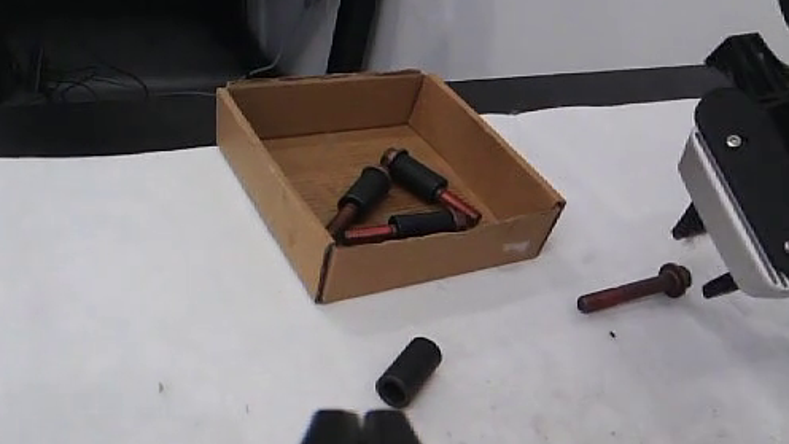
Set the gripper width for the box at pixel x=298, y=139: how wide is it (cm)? 16.0 centimeters
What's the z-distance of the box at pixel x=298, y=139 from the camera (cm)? 51.3 centimeters
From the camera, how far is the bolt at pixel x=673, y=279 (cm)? 45.5 centimeters
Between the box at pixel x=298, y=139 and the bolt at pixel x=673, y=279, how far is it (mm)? 245 millimeters
